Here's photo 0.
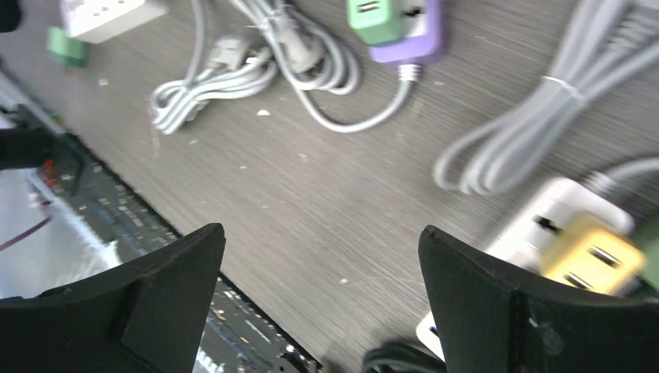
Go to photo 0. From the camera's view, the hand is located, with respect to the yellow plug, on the left.
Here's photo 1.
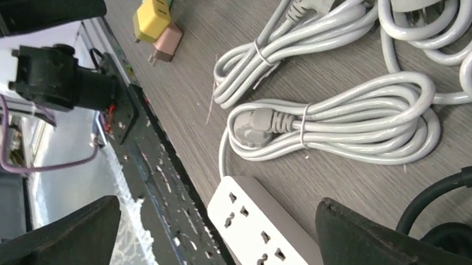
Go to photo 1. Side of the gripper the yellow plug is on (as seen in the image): left
